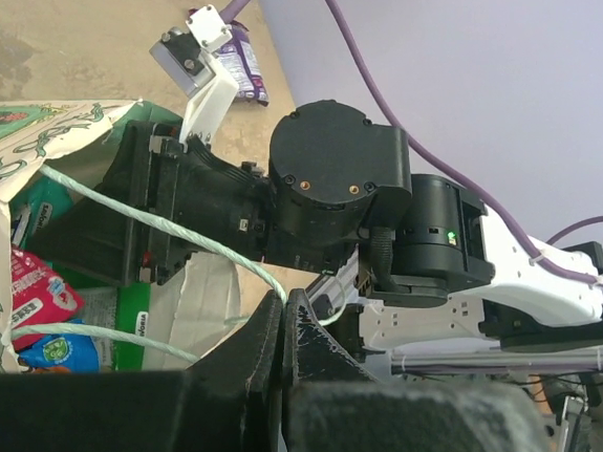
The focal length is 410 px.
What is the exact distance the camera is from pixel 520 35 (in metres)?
0.66

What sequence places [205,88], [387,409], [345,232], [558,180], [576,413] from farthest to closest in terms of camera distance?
1. [576,413]
2. [558,180]
3. [205,88]
4. [345,232]
5. [387,409]

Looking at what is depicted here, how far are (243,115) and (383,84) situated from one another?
283 millimetres

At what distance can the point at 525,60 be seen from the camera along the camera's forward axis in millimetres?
663

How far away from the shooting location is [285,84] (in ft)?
2.72

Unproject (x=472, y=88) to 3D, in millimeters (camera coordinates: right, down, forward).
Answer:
(304, -244, 715)

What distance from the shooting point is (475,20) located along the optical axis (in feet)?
2.23

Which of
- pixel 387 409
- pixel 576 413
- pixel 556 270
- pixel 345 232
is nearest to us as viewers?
pixel 387 409

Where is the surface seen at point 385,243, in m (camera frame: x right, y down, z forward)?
(0.048, 0.010, 0.231)

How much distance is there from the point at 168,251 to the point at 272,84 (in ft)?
2.02

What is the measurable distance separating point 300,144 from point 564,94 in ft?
2.16

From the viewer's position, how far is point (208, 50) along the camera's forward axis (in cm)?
24.1

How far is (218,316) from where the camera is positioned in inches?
13.62

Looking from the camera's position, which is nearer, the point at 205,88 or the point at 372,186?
the point at 372,186

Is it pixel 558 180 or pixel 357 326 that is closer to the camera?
pixel 357 326

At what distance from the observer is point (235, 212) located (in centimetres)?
24.4

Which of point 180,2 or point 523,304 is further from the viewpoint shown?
point 180,2

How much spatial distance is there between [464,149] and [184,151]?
0.64 meters

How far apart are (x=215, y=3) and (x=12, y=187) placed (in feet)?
2.08

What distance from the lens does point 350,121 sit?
0.19 meters

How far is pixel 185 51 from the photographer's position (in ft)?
0.78

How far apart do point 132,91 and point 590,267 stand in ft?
1.79

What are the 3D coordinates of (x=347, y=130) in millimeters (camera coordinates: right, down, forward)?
(22, -45, 192)
